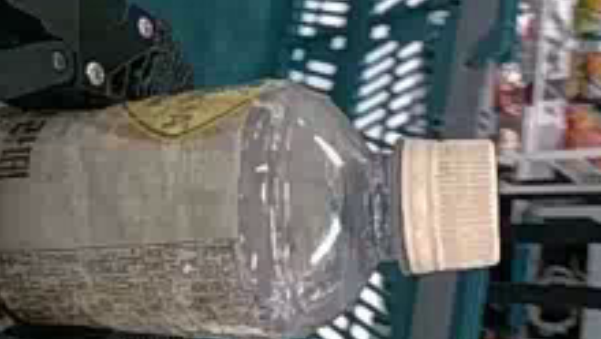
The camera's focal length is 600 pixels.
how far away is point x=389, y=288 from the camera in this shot 0.378 metres
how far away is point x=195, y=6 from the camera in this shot 0.514 metres
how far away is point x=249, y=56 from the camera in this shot 0.546 metres
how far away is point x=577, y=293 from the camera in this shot 1.481 metres
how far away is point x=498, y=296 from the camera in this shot 1.710 metres
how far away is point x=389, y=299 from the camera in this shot 0.373 metres
